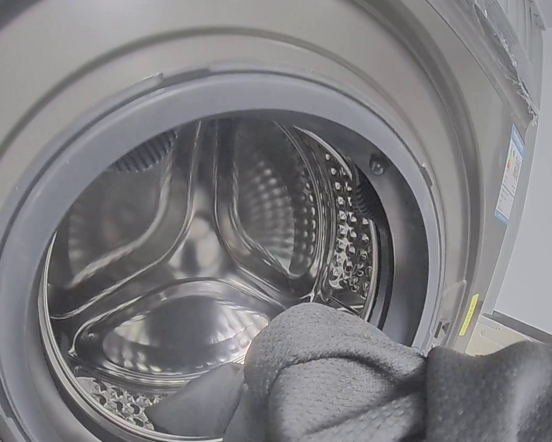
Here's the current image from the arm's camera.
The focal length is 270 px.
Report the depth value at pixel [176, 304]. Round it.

Roughly 16 in from the viewpoint.

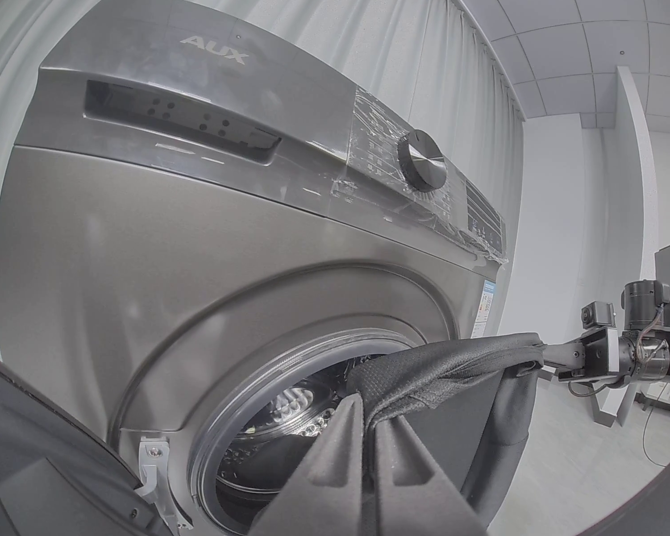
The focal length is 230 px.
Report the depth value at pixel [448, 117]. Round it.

Roughly 44 in from the viewpoint.

